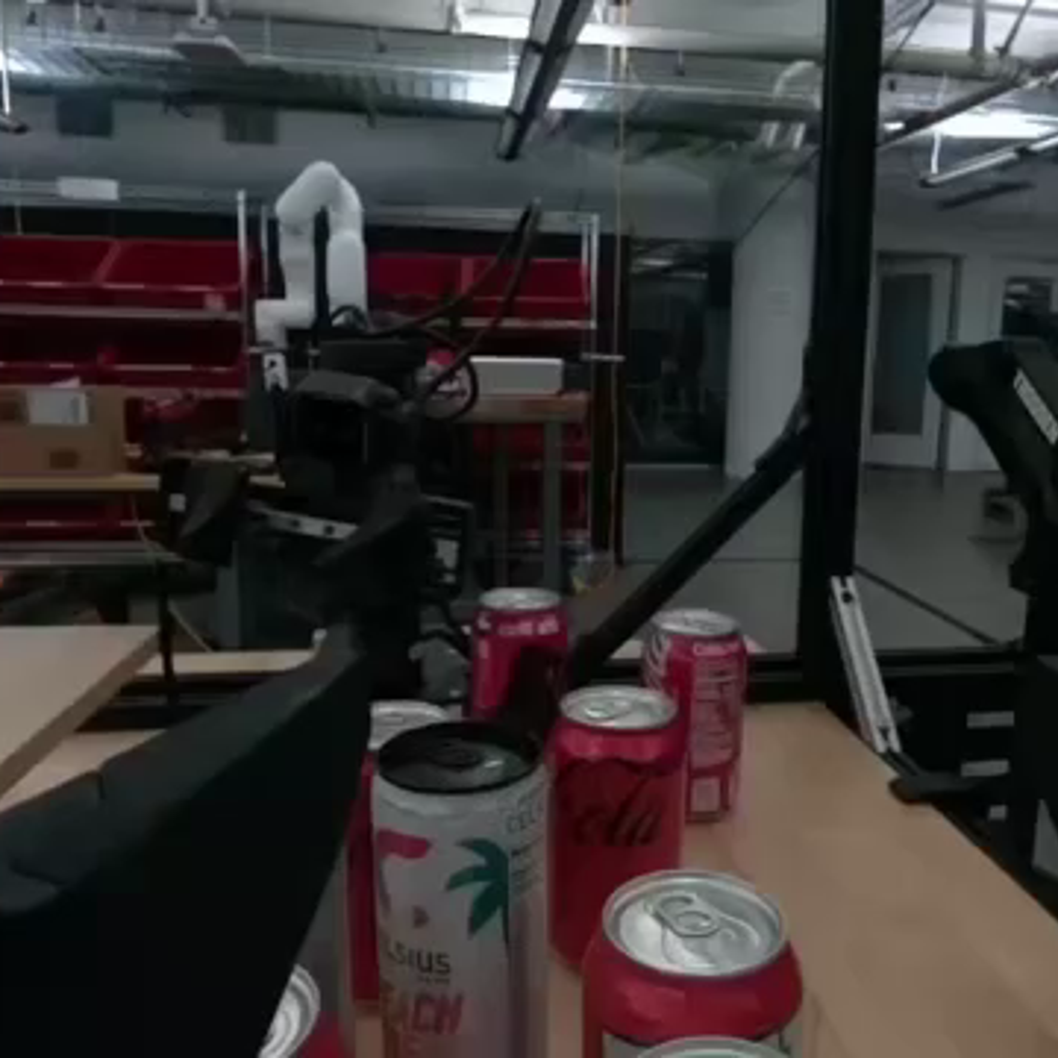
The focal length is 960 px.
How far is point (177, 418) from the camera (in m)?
2.94
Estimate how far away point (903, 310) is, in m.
4.57
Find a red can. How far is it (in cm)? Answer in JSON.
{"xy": [618, 739], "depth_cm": 42.7}
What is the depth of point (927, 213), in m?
4.57
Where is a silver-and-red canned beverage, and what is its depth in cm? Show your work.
Pixel: (695, 665)
Opposite edges: (696, 609), (696, 818)
Span in pixels = 818 - 609 = 209 px
True span ≈ 13.0 cm
Distance from the camera = focal length · true span / span in pixels = 960 · 13.0 / 209 = 59.7 cm
